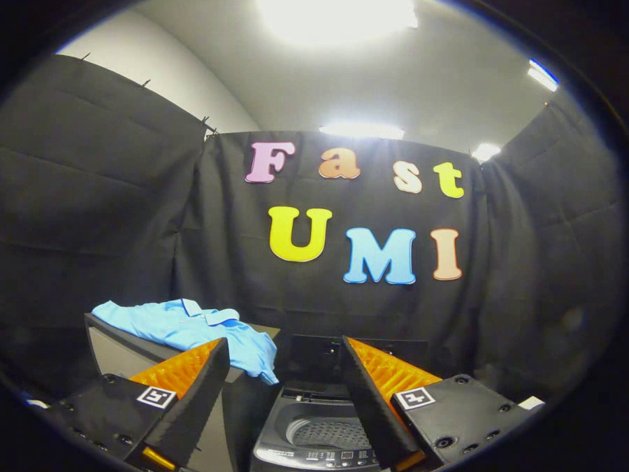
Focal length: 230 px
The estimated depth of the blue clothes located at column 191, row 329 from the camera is 347 millimeters.
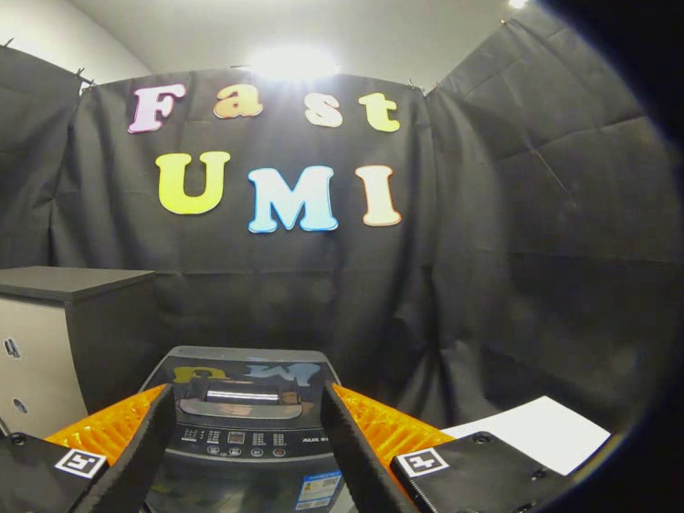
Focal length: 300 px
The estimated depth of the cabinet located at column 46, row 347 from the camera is 253 millimeters.
